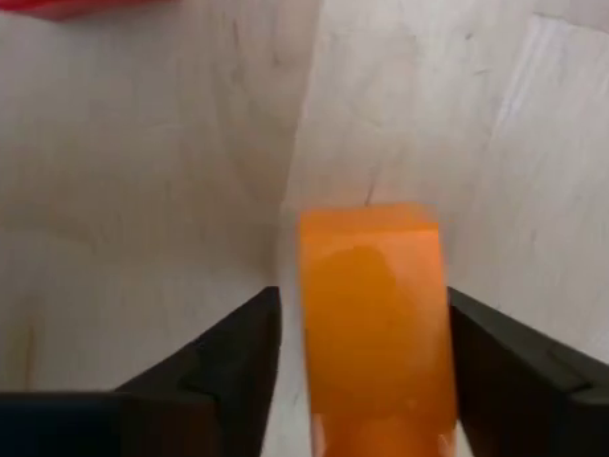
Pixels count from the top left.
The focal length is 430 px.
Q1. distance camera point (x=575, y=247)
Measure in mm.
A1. 117 millimetres.

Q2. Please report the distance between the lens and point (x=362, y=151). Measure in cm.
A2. 11 centimetres.

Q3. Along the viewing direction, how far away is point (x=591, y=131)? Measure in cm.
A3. 11 centimetres.

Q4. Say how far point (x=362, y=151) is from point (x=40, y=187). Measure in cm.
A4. 8 centimetres.

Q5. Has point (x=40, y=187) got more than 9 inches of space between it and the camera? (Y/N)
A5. N.

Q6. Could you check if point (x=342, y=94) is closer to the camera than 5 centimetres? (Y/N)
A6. N.

